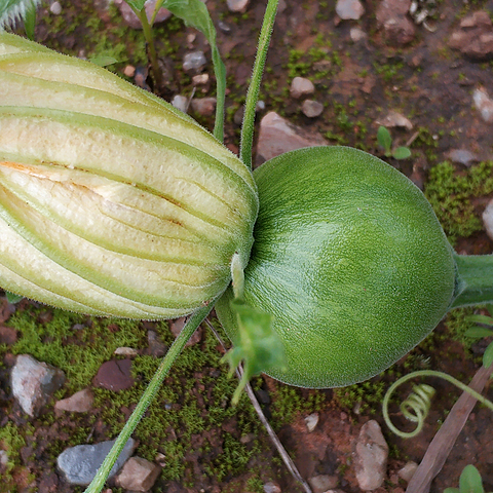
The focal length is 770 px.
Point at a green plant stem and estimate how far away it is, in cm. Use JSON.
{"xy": [150, 46], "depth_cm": 23.7}
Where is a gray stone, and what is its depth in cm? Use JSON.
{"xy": [89, 460], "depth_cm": 22.6}
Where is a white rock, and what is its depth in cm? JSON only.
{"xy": [282, 137], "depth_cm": 23.8}
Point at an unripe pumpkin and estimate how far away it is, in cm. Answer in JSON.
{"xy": [343, 266], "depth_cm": 17.9}
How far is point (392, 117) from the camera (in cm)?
24.3
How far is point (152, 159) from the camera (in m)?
0.16
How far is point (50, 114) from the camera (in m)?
0.15
